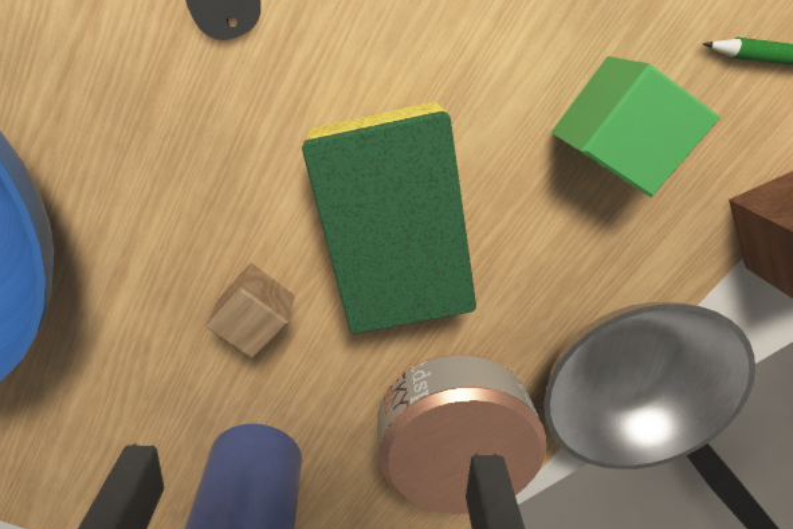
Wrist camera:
Operator: Is the block seen at [251, 310] within 1 inch of the gripper's line of approach?
Robot: no
Operator: Is the sponge seen at [392, 216] within 2 inches of the gripper's line of approach?
Robot: yes
Operator: Is the cube seen at [635, 122] within 2 inches of the gripper's line of approach?
Robot: no
Operator: Would you say the can seen at [455, 427] is less than 10 inches from the gripper's fingertips?
Robot: yes
